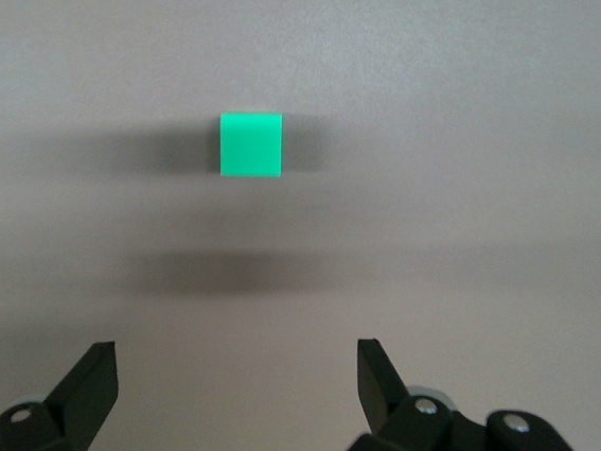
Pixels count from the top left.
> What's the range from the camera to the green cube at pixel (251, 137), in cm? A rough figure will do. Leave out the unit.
24
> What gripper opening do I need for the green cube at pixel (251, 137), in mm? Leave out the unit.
36
